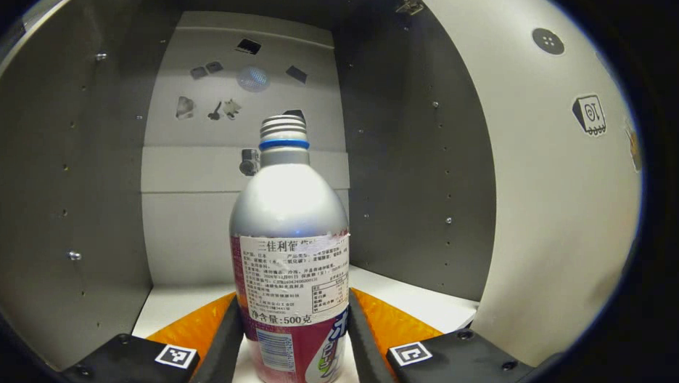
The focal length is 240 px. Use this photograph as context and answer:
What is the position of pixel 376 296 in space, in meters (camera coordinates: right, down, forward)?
(0.056, 0.160, 0.286)

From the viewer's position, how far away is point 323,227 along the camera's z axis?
10.1cm

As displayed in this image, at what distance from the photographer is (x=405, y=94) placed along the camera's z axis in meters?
0.308

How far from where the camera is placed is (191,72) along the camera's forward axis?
28.7 centimetres

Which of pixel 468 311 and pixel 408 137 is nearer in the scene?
pixel 468 311

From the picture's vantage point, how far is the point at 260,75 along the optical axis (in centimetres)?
35.8

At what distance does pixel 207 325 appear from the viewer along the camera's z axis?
0.083 meters

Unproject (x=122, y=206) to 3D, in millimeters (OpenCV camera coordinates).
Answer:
(-225, 19, 165)

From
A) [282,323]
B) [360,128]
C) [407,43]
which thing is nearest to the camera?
[282,323]

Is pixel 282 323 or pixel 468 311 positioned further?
pixel 468 311

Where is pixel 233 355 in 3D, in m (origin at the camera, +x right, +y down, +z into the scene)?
(-0.047, 0.096, 0.081)

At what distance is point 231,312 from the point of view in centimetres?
10.2

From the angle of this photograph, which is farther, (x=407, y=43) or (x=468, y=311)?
(x=407, y=43)

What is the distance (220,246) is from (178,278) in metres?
0.092

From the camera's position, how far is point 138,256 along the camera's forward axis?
0.644ft

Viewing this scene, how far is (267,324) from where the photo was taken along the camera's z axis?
9.1cm

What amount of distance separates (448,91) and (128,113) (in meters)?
0.384

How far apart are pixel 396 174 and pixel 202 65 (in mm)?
391

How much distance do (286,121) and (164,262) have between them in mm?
312

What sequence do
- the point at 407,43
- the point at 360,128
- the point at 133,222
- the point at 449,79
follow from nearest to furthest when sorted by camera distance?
the point at 133,222
the point at 449,79
the point at 407,43
the point at 360,128

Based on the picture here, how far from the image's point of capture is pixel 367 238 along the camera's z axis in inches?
15.50

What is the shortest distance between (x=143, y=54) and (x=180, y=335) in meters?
0.337

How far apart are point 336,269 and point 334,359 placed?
70 mm
